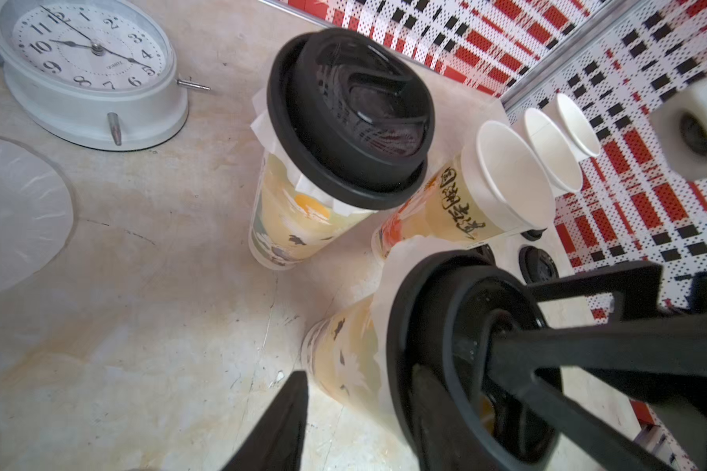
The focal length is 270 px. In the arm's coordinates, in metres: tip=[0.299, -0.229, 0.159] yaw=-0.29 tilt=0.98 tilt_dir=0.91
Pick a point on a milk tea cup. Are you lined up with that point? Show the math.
Milk tea cup: at (343, 351)
Going straight down, the gripper lands at: (268, 367)
Offset right in the image ≈ 0.015 m
Offset up in the image ≈ 0.011 m
Image right, in the arm's axes = (cos(yaw), sin(yaw)) = (cos(-0.29), sin(-0.29)) = (0.958, -0.286)
Image up, in the arm's axes = (-sin(yaw), cos(yaw)) = (0.286, 0.958)
Move = offset right × image right + offset up × image up = 0.015 × (0.958, -0.286) + 0.011 × (0.286, 0.958) = (0.018, 0.006) m
Goal = tip + move = (0.299, -0.229) + (0.018, 0.006) = (0.317, -0.223) m
Length of the move = √(0.018² + 0.006²) = 0.019 m
Lined up (within 0.02 m)? 0.019 < 0.02, so yes
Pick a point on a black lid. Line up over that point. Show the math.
Black lid: at (446, 310)
Going straight down, the gripper lands at: (268, 367)
Offset right in the image ≈ 0.022 m
Offset up in the image ≈ 0.022 m
Image right, in the arm's axes = (cos(yaw), sin(yaw)) = (cos(-0.29), sin(-0.29)) = (0.958, -0.286)
Image up, in the arm's axes = (-sin(yaw), cos(yaw)) = (0.286, 0.958)
Move = offset right × image right + offset up × image up = 0.022 × (0.958, -0.286) + 0.022 × (0.286, 0.958) = (0.027, 0.015) m
Goal = tip + move = (0.299, -0.229) + (0.027, 0.015) = (0.326, -0.214) m
Length of the move = √(0.027² + 0.015²) = 0.031 m
Lined up before moving (within 0.02 m)? 0.031 ≥ 0.02, so no
